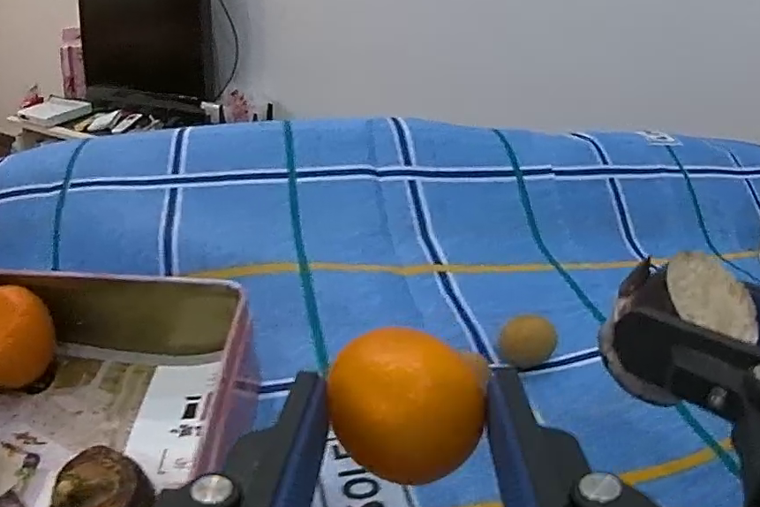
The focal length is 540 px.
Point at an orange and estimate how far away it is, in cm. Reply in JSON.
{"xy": [404, 397], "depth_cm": 11.3}
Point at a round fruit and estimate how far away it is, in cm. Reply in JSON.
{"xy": [527, 341], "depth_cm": 24.9}
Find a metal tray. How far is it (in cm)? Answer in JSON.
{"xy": [120, 314], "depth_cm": 22.4}
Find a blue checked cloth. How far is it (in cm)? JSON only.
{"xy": [345, 225], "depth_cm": 32.7}
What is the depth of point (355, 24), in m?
1.445
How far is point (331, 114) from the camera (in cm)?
159.7
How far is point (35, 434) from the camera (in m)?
0.181
